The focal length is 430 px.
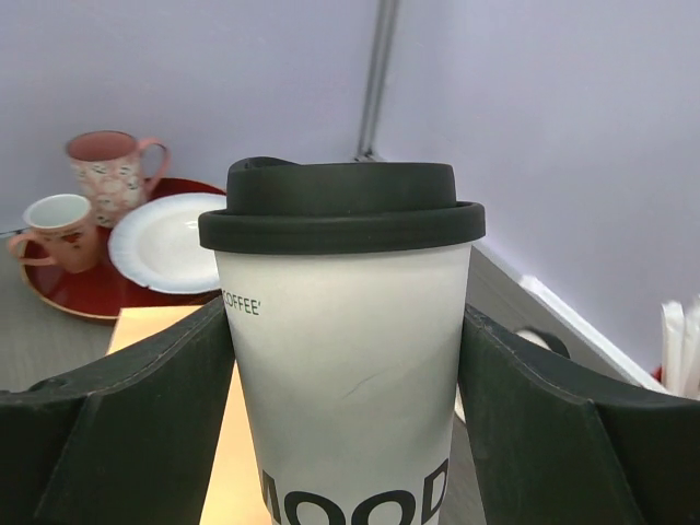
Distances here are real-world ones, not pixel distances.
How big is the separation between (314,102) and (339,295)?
78.6 cm

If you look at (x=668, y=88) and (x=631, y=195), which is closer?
(x=668, y=88)

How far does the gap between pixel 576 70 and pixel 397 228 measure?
569 millimetres

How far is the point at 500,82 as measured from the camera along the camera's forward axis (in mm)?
636

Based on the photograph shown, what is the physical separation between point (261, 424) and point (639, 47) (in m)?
0.570

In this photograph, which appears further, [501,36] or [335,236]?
[501,36]

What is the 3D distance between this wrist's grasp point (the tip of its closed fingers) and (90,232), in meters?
0.511

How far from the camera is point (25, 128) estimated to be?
23.53 inches

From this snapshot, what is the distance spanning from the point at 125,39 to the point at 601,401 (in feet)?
2.358

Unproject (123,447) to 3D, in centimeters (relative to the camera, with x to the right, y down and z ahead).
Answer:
(-4.1, 3.3, 7.6)

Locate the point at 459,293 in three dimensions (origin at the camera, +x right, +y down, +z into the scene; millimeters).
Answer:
(30, 9, 120)

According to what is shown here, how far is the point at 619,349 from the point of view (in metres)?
0.591

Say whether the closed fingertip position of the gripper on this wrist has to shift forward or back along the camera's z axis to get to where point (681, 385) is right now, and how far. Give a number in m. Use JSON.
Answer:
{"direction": "forward", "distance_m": 0.221}

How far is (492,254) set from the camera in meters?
0.716

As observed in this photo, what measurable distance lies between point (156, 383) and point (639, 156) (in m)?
0.584

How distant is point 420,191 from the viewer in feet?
0.345

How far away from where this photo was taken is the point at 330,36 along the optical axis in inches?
29.57

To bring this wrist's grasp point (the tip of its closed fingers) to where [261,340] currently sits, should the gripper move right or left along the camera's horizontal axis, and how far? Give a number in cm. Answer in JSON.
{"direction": "left", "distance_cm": 2.0}

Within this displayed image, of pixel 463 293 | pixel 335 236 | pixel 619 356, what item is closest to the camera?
pixel 335 236

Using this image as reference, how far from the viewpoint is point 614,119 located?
1.691 ft

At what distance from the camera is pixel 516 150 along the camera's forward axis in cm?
64.4

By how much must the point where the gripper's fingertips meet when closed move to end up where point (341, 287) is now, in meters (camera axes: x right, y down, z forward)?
(0.000, -0.012, -0.050)

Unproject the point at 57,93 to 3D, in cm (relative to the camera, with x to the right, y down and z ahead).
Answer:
(-41.1, -23.5, 59.2)

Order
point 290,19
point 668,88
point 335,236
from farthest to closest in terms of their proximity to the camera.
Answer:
point 290,19 → point 668,88 → point 335,236

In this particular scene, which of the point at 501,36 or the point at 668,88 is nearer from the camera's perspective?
the point at 668,88

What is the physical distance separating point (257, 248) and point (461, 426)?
0.445 m

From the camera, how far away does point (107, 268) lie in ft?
1.880
